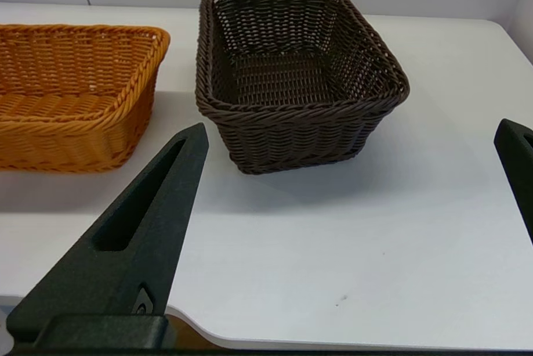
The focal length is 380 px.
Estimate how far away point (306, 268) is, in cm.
30.4
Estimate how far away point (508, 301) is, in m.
0.28
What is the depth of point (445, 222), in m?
0.34
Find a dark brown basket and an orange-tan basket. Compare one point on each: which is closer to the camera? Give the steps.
Dark brown basket: pixel (298, 74), depth ≈ 53.7 cm
Orange-tan basket: pixel (42, 91), depth ≈ 47.4 cm
Comparison: 47.4 < 53.7
Closer: orange-tan basket
